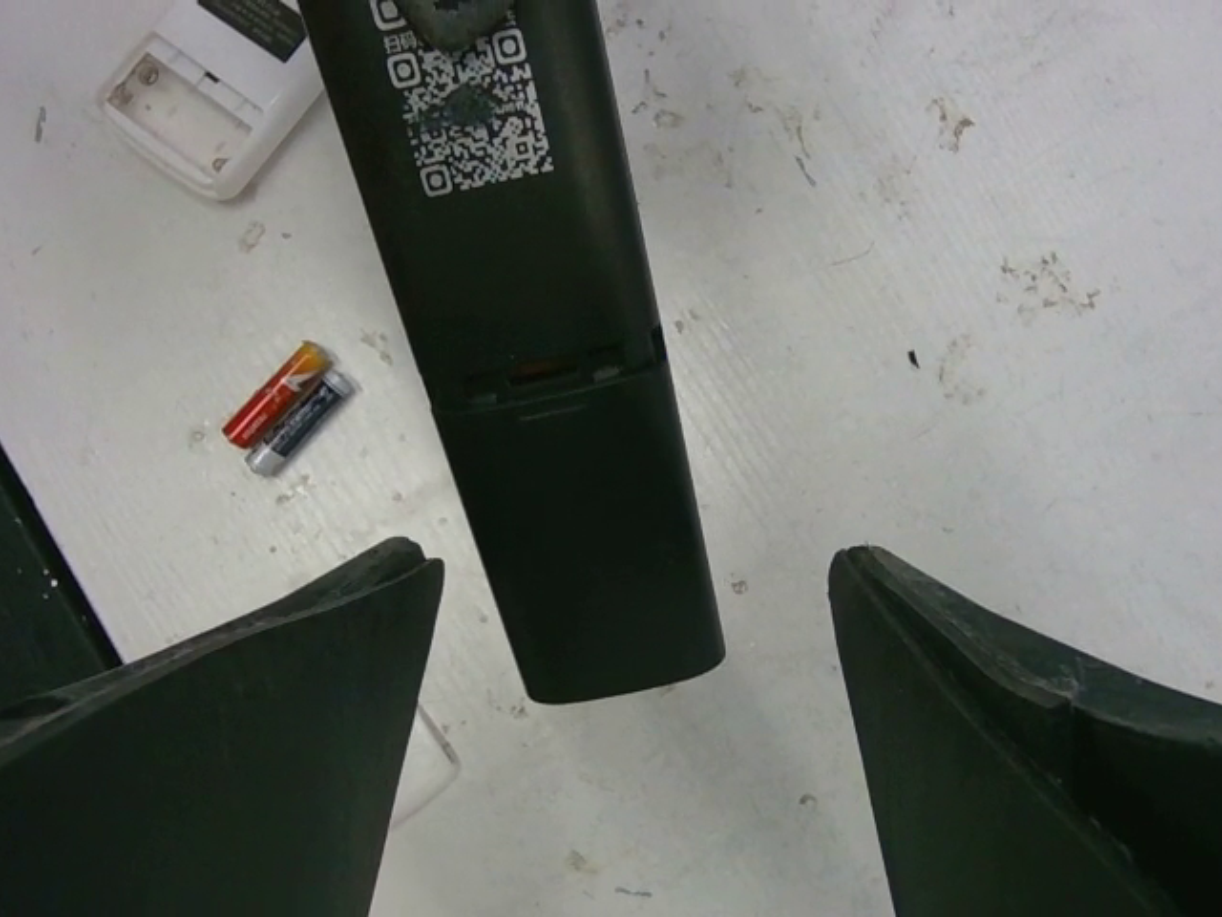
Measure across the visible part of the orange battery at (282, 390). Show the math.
True size ≈ 4.3 cm
Opposite edges: (233, 443), (322, 349)
Size in the image = √((322 - 233)² + (443 - 349)²) = 129 px
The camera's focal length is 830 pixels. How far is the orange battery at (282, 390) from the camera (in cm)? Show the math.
Depth = focal length × true size / size in the image = 830 × 4.3 / 129 = 27.7 cm
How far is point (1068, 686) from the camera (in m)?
0.081
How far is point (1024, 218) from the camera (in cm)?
30.6
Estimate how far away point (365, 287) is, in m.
0.291
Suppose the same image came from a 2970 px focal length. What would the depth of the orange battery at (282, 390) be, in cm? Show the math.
Depth = focal length × true size / size in the image = 2970 × 4.3 / 129 = 99.0 cm
